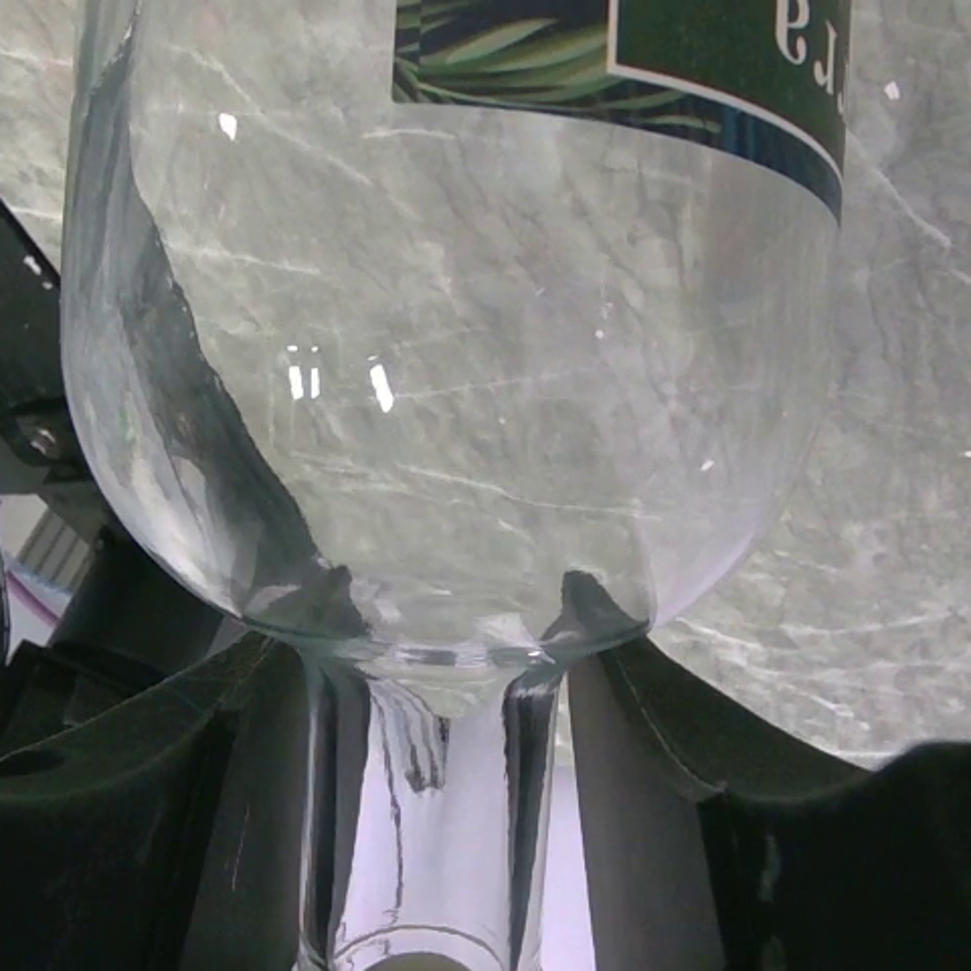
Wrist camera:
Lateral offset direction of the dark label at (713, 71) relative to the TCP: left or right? right
